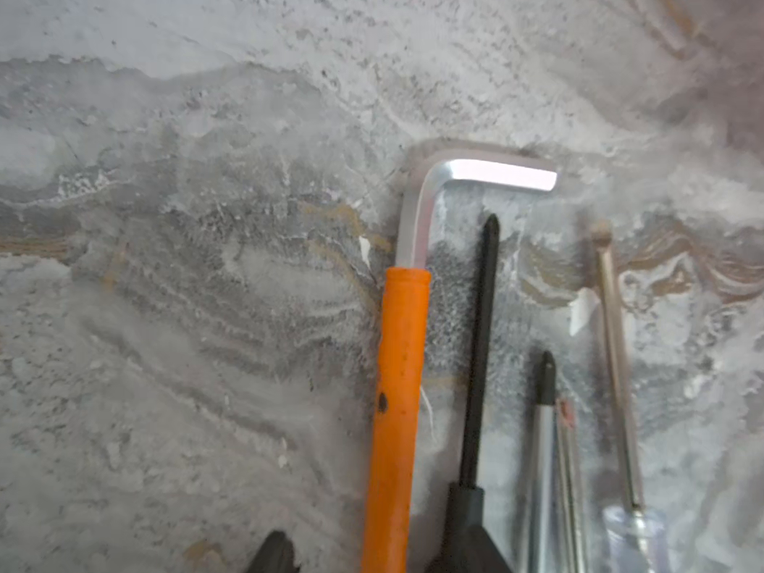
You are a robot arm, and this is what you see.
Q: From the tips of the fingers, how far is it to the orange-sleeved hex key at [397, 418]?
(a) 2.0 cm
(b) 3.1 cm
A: (b)
